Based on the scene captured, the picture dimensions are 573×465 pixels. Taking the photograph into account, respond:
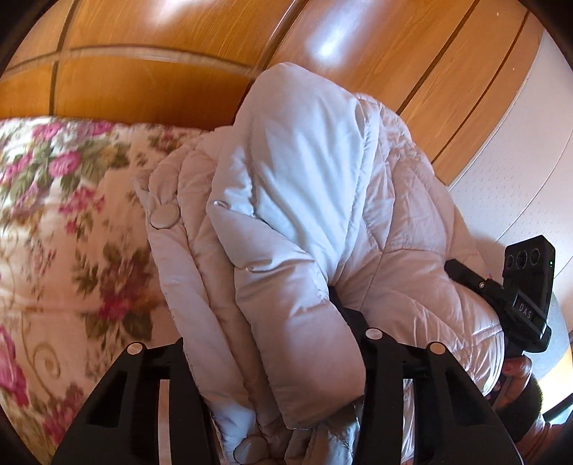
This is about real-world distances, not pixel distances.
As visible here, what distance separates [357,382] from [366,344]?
0.017m

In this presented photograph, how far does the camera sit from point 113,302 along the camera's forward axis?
0.449 ft

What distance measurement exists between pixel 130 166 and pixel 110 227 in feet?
0.342

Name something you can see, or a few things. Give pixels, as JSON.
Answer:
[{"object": "floral bedspread", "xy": [72, 250]}, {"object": "white wall", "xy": [530, 161]}, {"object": "pale pink quilted puffer jacket", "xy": [304, 215]}]

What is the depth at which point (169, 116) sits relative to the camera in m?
0.332

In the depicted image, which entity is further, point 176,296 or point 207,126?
point 207,126

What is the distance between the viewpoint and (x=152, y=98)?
11.29 inches

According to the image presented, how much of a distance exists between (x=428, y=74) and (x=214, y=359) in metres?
0.738

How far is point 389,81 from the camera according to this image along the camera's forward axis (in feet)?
1.320

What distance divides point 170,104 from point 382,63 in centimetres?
46.9

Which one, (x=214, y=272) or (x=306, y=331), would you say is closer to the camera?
(x=306, y=331)

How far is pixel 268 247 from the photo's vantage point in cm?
9.3

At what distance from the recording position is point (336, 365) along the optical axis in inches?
2.66

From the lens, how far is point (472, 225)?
883mm

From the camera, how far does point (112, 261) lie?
0.156 m

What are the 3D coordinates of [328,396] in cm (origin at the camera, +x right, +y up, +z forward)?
(1.5, -5.4, 6.1)

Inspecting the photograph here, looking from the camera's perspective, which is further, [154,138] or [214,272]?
[154,138]

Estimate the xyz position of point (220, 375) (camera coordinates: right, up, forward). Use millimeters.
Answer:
(-24, -50, 68)
